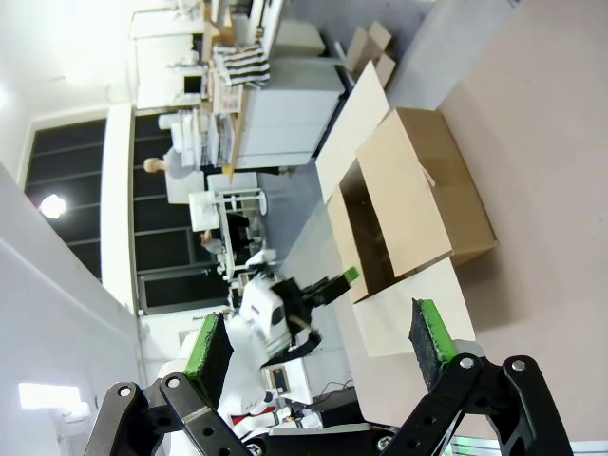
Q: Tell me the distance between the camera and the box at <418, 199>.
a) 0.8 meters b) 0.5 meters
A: b
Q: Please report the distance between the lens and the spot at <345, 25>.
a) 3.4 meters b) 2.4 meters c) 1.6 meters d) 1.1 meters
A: b
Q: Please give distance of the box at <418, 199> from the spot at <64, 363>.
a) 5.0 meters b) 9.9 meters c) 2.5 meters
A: c
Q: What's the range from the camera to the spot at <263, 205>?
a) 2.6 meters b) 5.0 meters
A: b
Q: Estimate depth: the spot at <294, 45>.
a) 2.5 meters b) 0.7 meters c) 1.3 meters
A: a
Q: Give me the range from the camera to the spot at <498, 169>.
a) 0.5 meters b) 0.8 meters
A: a
